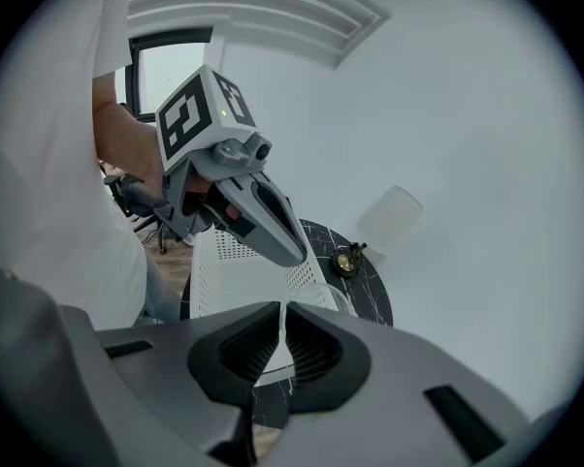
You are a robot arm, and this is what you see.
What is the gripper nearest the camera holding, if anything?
Nothing that can be seen
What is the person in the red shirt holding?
The shirt is white; they're holding a handheld gripper.
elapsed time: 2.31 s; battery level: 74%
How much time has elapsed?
2.31 s
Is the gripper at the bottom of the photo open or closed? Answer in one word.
Closed
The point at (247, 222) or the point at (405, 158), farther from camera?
The point at (405, 158) lies farther out.
